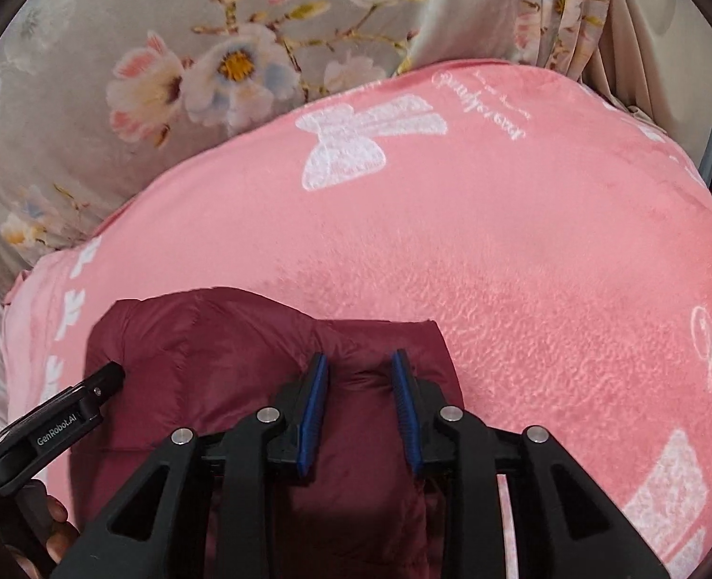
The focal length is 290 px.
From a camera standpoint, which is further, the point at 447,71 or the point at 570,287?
the point at 447,71

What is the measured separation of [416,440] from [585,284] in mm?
182

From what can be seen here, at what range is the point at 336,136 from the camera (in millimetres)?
377

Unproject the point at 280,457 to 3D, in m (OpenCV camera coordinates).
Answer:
(-0.020, 0.044, 0.065)

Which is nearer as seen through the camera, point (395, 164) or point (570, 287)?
point (570, 287)

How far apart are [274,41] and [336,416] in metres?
0.542

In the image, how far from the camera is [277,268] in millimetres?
254

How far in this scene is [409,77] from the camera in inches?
17.23

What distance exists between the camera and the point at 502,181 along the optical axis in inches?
9.87

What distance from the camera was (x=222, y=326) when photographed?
0.134 metres

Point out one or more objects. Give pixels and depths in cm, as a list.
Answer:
- pink blanket (525, 261): 19.1 cm
- jacket (207, 336): 13.1 cm

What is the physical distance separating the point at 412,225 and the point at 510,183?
11.6 centimetres

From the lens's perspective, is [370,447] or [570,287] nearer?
[370,447]

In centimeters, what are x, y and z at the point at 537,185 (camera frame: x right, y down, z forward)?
(18.2, -10.3, 23.7)

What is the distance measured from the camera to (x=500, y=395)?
0.142 meters

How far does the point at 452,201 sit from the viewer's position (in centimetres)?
24.8

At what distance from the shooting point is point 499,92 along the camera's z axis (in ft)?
1.235
